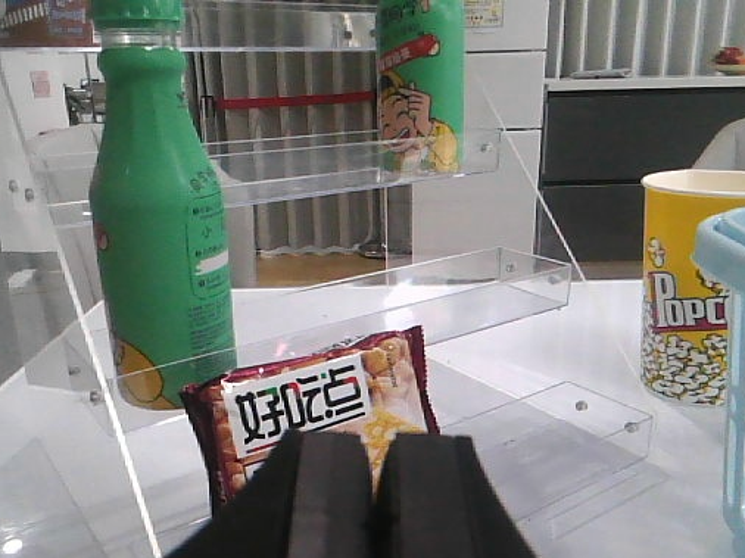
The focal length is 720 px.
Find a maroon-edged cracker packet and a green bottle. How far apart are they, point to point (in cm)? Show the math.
Maroon-edged cracker packet: pixel (326, 420), depth ≈ 37.5 cm
Green bottle: pixel (158, 220), depth ≈ 35.0 cm
Gap in the image plane ≈ 12.8 cm
Depth gap = 37.5 − 35.0 = 2.5 cm
Distance = √(gap in the image plane² + depth gap²) = √(12.8² + 2.5²) = 13.0 cm
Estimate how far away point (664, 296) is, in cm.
57.8
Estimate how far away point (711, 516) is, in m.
0.452
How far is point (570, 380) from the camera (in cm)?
65.0
